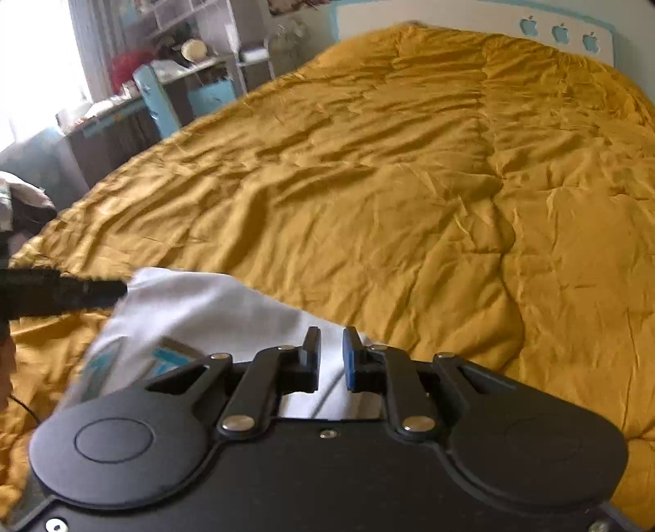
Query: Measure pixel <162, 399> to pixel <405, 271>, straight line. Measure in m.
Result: roughly 0.214 meters
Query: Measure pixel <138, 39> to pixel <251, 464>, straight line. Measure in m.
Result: roughly 2.673 meters
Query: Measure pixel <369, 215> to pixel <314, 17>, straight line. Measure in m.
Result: roughly 1.621 meters
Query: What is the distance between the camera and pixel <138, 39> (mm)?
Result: Around 1460 millimeters.
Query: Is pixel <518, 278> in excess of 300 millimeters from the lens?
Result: No.
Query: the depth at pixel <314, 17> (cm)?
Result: About 125.2 centimeters.
